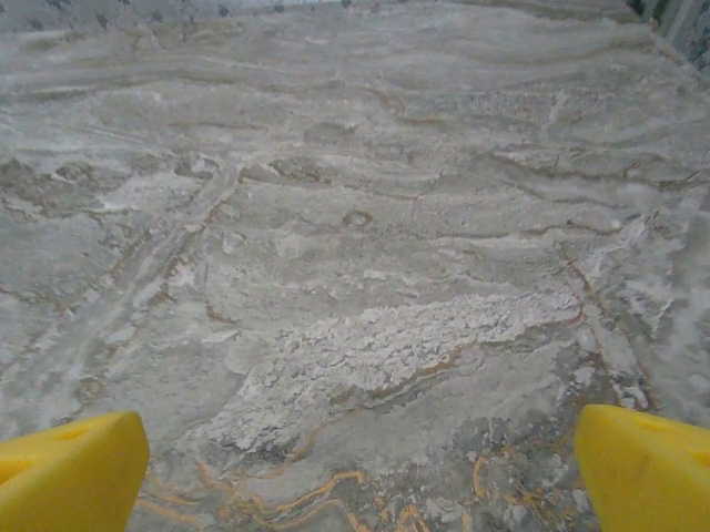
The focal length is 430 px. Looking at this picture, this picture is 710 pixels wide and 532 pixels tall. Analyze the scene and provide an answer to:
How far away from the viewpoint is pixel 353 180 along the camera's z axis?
0.778 feet

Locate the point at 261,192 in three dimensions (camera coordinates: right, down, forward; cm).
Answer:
(-5.2, -4.0, 23.5)

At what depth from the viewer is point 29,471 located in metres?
0.07

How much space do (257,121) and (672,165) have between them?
0.793 ft

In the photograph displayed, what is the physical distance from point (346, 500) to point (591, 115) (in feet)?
0.84

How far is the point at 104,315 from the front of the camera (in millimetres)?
189

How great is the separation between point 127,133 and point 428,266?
0.710 ft

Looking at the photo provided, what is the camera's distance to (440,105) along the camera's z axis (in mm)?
278

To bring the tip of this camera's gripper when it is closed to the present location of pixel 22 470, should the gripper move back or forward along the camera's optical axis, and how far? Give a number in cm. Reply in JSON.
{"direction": "back", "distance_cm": 2.2}

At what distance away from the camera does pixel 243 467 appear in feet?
0.48

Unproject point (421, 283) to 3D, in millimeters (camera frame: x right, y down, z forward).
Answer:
(28, 7, 192)

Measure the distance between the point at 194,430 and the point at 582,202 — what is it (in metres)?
0.20

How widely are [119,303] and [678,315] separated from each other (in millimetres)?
238

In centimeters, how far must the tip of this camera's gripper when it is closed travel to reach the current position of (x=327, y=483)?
6.2

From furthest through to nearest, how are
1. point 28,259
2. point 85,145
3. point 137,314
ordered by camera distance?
point 85,145, point 28,259, point 137,314

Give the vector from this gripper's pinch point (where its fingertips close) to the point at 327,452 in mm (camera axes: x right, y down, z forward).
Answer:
(-11, 29, 55)

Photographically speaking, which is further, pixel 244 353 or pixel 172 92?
pixel 172 92

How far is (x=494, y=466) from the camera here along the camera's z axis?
0.14m

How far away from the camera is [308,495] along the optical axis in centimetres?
14.1

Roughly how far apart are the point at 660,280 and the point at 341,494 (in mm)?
159

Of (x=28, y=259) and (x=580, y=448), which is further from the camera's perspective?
(x=28, y=259)

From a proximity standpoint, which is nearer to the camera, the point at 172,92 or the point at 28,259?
the point at 28,259

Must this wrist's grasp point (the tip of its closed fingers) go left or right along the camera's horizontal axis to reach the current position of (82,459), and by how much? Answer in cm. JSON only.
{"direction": "left", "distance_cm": 4.9}

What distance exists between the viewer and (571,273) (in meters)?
0.19

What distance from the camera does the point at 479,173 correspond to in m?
0.23

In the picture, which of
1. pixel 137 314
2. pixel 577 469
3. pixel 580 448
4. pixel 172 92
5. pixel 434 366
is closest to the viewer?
pixel 580 448

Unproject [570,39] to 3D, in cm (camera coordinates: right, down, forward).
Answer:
(16.3, -17.3, 32.6)
